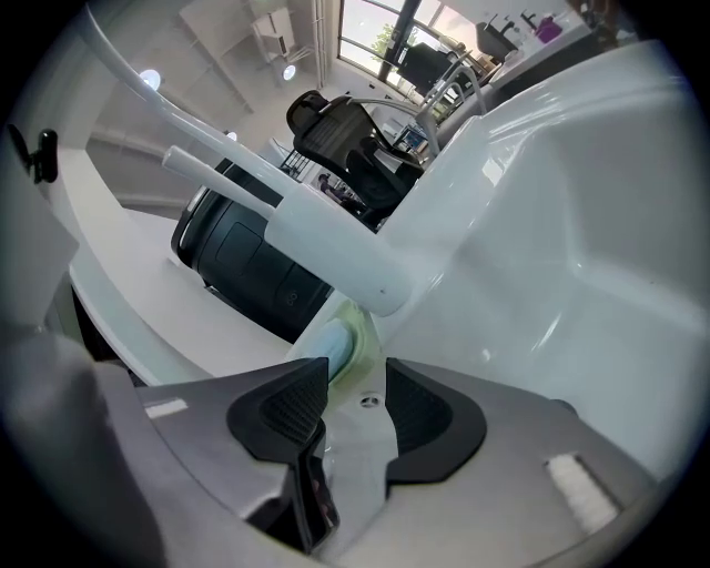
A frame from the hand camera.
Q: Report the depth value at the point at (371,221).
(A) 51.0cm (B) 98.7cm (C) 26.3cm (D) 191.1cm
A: B
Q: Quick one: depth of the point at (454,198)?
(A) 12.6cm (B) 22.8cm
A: A
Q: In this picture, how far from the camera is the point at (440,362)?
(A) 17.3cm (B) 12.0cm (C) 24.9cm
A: B
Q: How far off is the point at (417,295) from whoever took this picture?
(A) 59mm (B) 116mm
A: B
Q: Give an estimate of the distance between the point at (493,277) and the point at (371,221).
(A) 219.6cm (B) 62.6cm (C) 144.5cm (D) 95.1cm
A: D
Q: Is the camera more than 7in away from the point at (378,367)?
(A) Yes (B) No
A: B
